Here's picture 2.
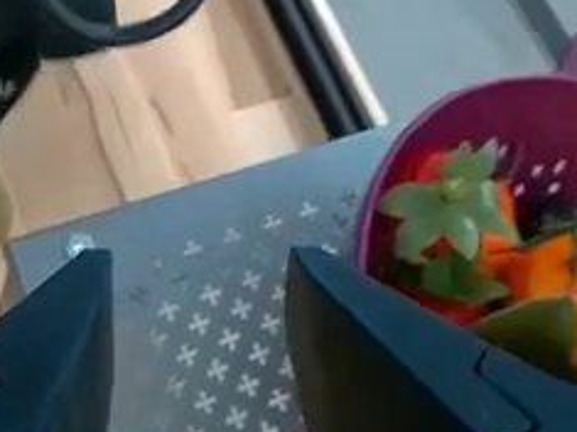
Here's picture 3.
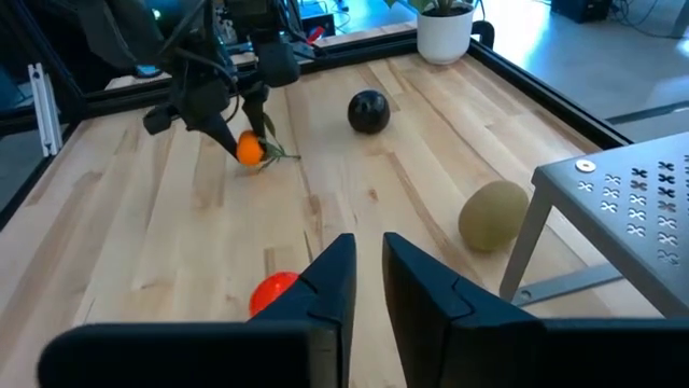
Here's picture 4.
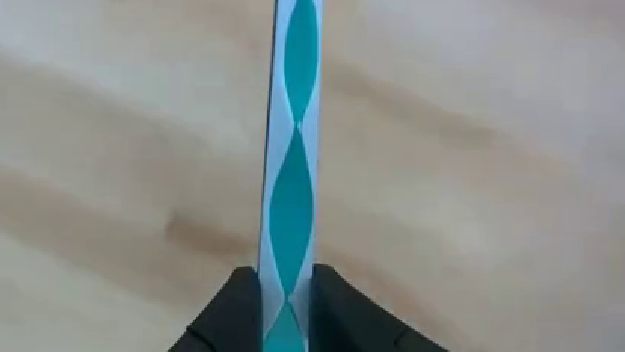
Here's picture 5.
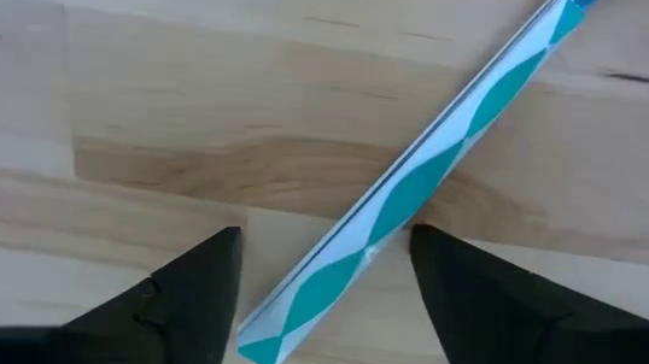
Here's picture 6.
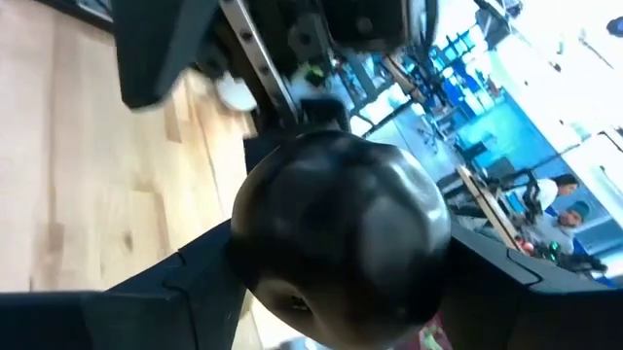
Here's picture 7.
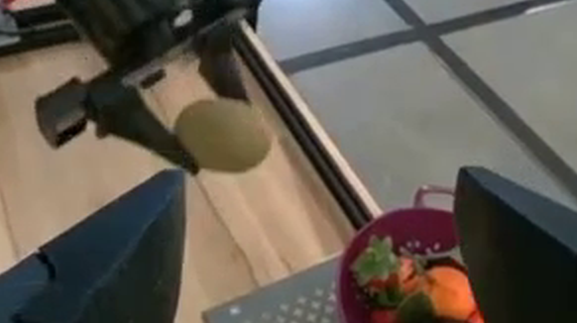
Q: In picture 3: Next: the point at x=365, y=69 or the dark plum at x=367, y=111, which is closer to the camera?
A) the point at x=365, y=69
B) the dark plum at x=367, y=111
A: B
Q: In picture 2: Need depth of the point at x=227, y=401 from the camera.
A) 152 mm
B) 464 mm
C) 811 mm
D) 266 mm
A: D
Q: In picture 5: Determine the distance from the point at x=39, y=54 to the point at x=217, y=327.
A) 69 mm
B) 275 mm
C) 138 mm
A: A
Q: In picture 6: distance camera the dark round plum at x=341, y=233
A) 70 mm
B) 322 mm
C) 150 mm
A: A
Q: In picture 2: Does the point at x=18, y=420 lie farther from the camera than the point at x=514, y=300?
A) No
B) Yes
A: A
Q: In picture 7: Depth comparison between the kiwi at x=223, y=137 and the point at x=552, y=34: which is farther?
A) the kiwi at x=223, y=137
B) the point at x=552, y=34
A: B
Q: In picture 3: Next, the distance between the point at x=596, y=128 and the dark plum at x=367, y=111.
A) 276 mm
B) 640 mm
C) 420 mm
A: A
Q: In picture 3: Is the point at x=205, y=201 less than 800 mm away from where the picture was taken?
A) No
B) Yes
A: B
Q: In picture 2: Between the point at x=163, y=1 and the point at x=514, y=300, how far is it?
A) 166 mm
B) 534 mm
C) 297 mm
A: C
